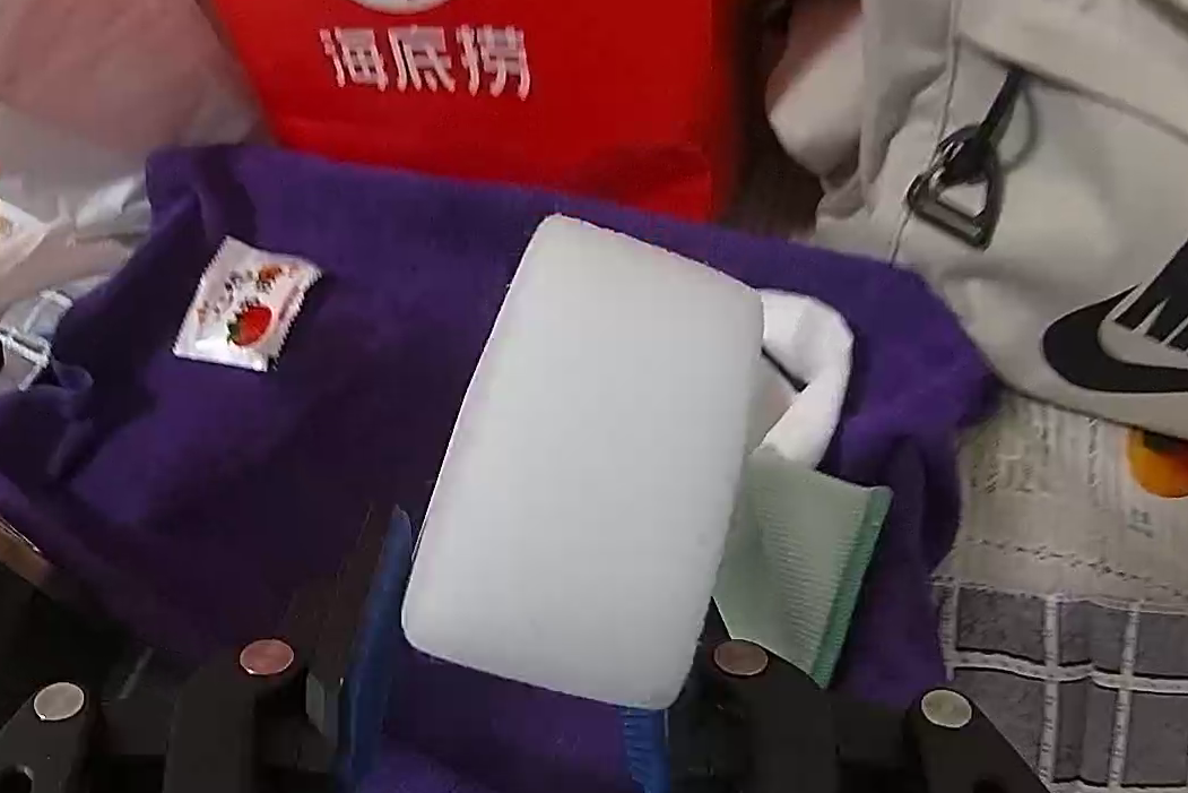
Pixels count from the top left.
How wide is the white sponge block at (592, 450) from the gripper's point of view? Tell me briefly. It measures about 3.3 centimeters.
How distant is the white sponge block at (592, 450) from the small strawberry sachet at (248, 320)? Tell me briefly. Close to 24.7 centimeters.
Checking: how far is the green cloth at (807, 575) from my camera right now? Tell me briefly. The green cloth at (807, 575) sits about 16.4 centimeters away.
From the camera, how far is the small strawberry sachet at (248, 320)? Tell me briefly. 29.0 centimeters.
